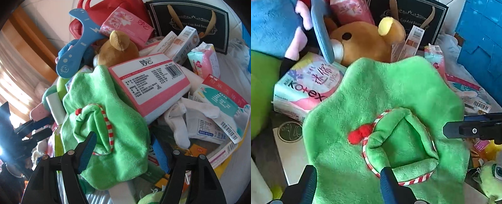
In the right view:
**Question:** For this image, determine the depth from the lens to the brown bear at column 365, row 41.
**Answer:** Estimated at 23.6 cm.

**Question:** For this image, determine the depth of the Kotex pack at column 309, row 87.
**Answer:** Estimated at 16.9 cm.

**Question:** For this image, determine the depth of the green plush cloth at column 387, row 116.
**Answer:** Estimated at 19.4 cm.

